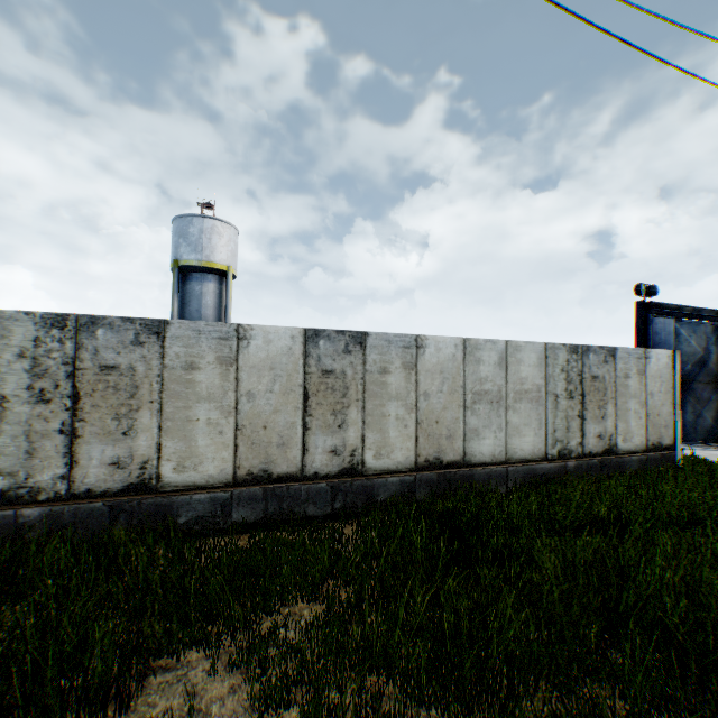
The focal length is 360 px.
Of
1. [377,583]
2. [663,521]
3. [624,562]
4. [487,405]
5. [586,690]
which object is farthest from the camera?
[487,405]

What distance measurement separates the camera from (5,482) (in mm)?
5395

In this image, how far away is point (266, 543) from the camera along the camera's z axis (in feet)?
18.6

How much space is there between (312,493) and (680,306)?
63.0ft

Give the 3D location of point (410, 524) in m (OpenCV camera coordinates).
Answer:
(0.81, 2.64, 5.72)

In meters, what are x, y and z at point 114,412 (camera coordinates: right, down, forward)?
(-4.01, 0.87, 5.89)

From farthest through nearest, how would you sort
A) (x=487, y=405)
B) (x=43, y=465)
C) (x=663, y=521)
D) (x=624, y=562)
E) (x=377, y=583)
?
(x=487, y=405) > (x=663, y=521) > (x=43, y=465) > (x=624, y=562) > (x=377, y=583)

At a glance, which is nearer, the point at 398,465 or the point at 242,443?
the point at 242,443

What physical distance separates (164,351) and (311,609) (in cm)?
458

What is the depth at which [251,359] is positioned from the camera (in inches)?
262

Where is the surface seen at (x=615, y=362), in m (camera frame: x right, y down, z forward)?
(7.03, 0.11, 9.85)

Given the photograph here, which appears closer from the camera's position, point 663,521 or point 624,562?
point 624,562

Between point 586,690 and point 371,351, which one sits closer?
point 586,690

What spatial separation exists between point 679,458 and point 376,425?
31.4 ft

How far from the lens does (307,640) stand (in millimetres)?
3887

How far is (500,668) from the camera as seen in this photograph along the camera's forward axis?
326 centimetres

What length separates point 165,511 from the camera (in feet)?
19.9

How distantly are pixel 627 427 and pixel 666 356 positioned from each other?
8.74 feet

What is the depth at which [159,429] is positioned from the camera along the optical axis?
20.0ft

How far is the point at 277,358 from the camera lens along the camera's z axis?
680 centimetres

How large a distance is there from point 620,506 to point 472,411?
3.22m

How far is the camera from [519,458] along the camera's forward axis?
866 centimetres

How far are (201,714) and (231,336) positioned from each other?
197 inches
